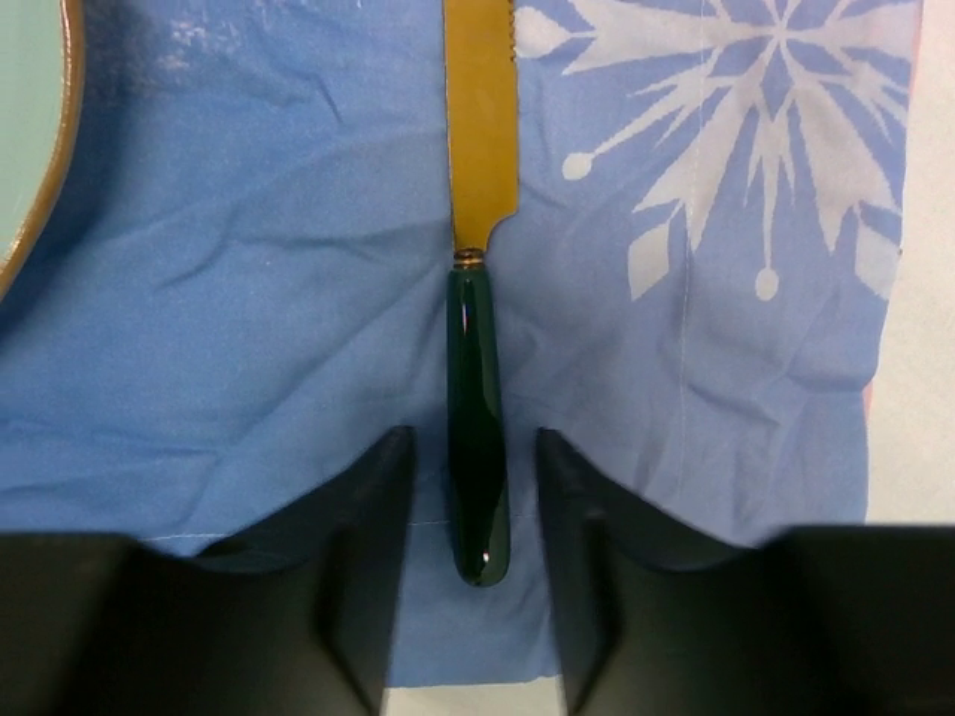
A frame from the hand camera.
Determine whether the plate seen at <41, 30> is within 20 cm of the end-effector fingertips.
yes
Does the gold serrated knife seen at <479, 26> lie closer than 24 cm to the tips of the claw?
yes
